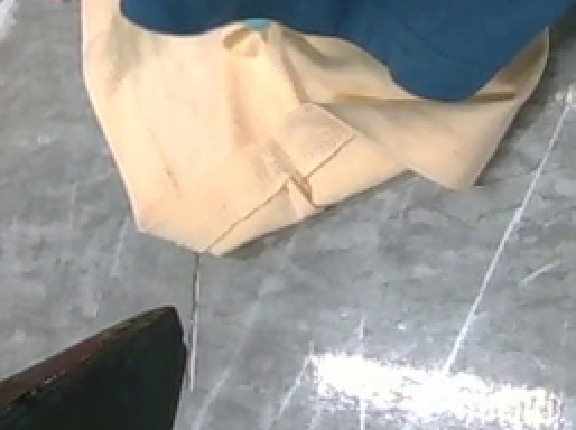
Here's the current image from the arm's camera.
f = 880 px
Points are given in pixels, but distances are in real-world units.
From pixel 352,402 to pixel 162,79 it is 6.1 inches.
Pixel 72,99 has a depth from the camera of 16.2 inches.
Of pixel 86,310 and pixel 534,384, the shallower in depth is pixel 534,384.
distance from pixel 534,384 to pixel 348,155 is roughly 4.3 inches
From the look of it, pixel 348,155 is 13.3 inches from the camera.
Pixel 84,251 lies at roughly 16.1 inches from the camera.
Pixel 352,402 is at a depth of 13.7 inches.
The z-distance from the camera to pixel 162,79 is 15.2 inches.
